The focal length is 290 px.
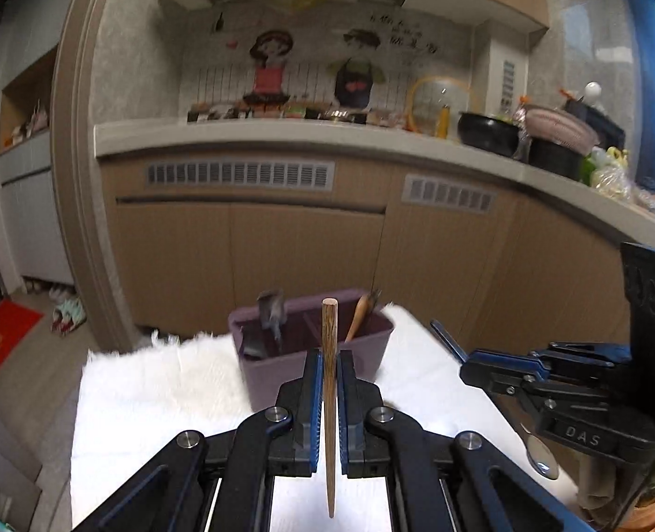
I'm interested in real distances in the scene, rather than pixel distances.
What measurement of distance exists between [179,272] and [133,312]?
0.354 metres

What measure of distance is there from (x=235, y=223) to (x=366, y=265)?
0.409 meters

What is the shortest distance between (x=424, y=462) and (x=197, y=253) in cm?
91.4

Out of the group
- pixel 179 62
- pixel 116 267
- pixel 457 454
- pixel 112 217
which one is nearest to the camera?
pixel 457 454

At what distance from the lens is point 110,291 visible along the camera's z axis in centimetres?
85.5

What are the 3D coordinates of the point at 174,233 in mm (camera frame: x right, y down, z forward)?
(-488, -111, 824)

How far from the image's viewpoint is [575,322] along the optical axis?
460 mm

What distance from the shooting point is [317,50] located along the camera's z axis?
1027 millimetres

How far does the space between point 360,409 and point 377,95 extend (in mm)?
1327

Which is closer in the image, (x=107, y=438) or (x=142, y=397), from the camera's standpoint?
(x=107, y=438)

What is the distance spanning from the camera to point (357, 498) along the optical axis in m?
0.227

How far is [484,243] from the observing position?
31.80 inches

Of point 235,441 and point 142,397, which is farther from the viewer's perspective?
point 142,397

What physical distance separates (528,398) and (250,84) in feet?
4.663

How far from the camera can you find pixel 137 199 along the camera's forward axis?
771 mm

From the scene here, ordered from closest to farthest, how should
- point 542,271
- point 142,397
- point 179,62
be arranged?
1. point 142,397
2. point 542,271
3. point 179,62

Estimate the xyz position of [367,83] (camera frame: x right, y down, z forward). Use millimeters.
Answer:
(172, -819, 1089)

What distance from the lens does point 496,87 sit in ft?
2.868

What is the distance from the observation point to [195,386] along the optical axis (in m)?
0.338

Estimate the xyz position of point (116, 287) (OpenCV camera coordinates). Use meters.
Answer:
(-0.813, 0.068, 0.889)

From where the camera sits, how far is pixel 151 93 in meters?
0.892

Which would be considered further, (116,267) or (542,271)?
(116,267)
